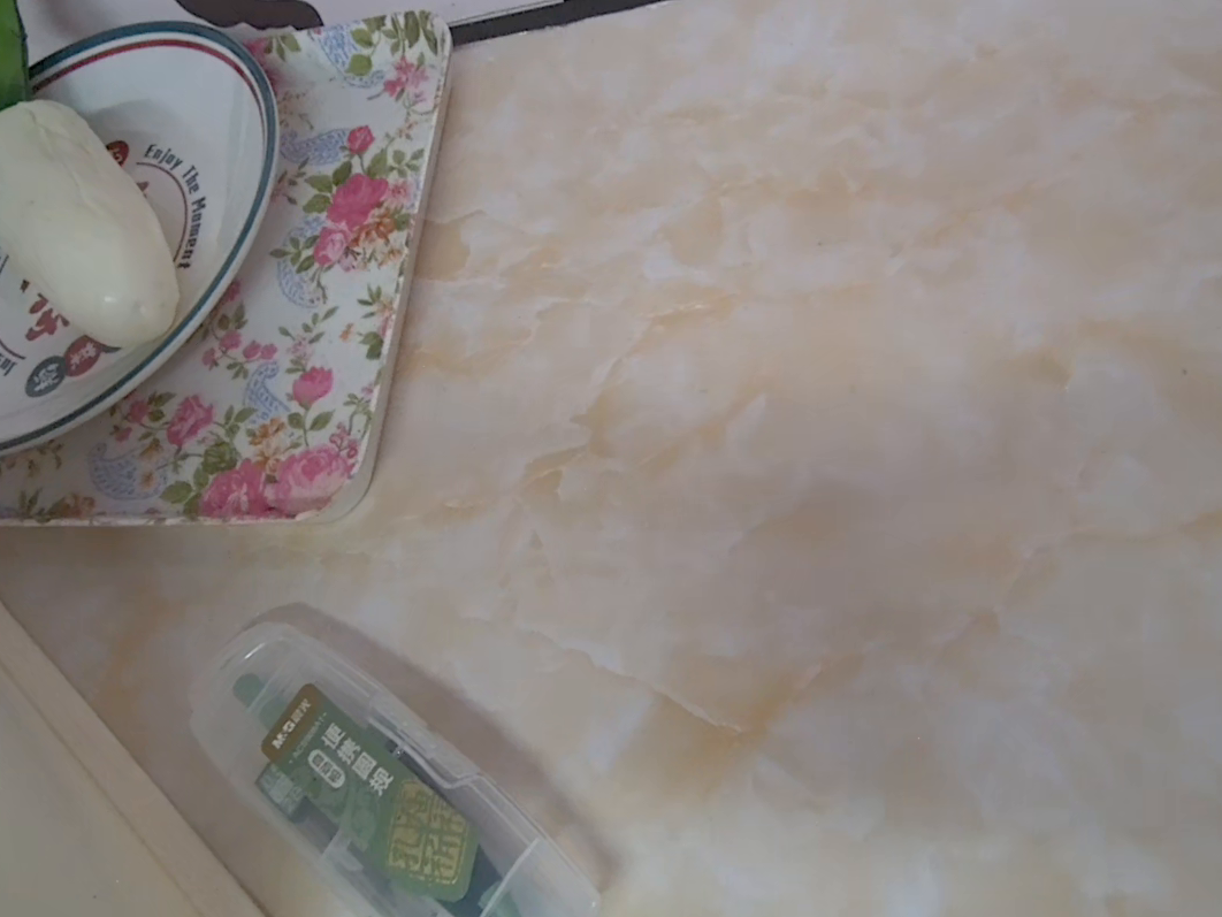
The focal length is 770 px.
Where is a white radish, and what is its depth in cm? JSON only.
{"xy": [70, 219], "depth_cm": 26.8}
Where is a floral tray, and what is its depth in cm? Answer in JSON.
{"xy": [247, 435], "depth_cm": 27.9}
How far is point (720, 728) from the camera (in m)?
0.210
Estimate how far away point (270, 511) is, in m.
0.264
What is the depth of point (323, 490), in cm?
26.4
